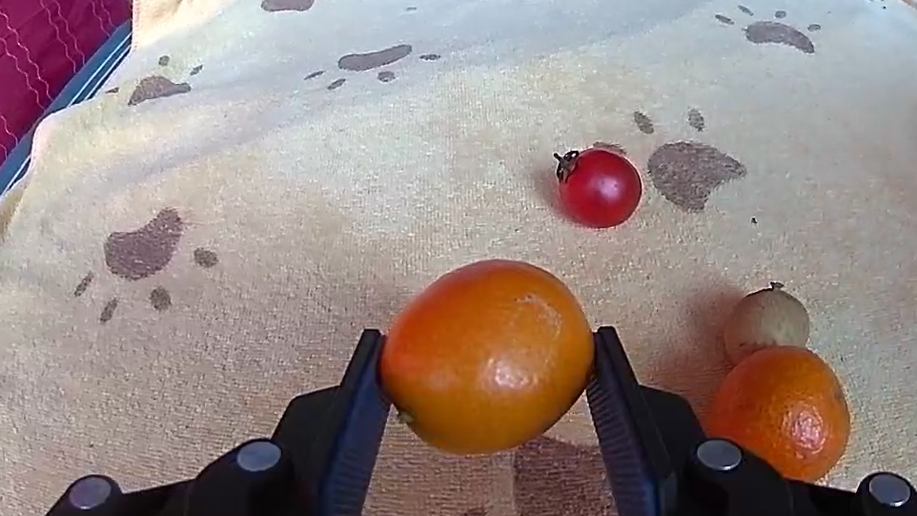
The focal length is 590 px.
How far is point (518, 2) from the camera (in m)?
0.375
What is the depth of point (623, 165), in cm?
21.2
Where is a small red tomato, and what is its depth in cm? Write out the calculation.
Position in the image: (597, 181)
Endpoints: (558, 191), (642, 183)
Span in the image = √((642 − 558)² + (191 − 183)²) = 84 px
Real span ≈ 3.1 cm
Distance from the camera = focal length × real span / span in the image = 590 × 3.1 / 84 = 21.8 cm
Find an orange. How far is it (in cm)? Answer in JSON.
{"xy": [485, 362], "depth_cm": 9.7}
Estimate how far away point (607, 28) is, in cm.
33.4
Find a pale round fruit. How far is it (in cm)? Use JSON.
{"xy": [766, 319], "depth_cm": 15.5}
